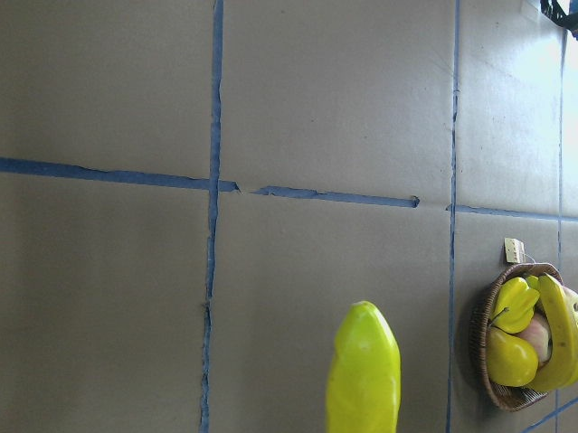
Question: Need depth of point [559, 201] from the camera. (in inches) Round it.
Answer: 34 inches

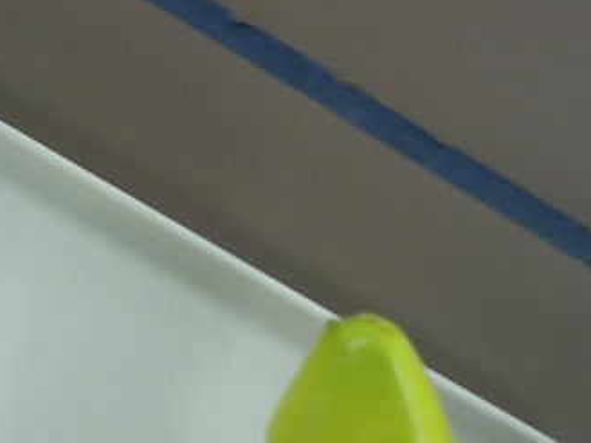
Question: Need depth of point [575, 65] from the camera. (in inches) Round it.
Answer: 10 inches

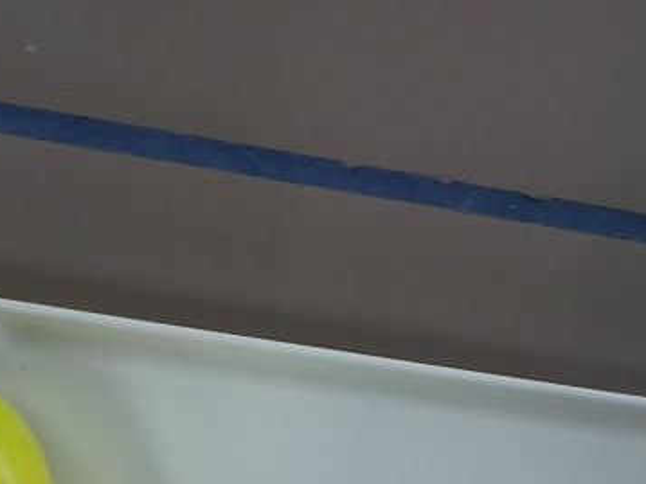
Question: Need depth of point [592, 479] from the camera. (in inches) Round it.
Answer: 11 inches

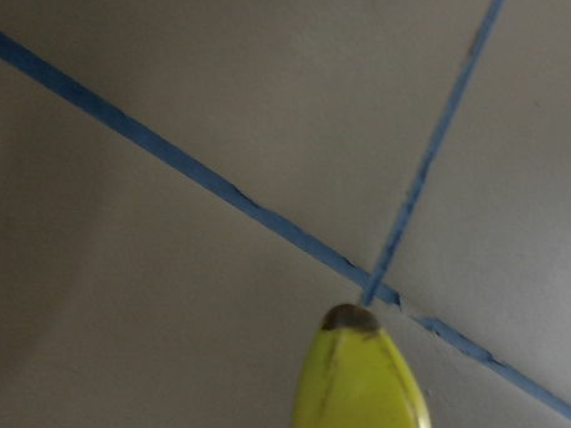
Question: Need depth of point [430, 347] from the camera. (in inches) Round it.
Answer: 16 inches

